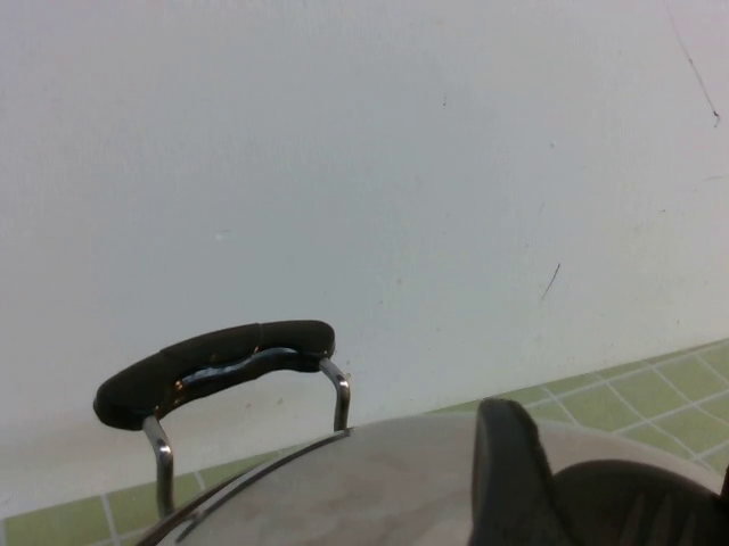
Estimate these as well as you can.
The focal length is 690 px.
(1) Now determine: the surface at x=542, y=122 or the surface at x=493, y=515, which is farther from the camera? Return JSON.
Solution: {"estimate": "surface at x=542, y=122"}
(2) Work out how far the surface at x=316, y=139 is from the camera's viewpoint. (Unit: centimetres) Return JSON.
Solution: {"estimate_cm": 33.5}
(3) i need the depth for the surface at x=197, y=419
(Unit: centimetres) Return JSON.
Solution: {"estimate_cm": 37.3}
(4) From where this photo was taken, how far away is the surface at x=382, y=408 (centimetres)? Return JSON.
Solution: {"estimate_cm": 43.8}
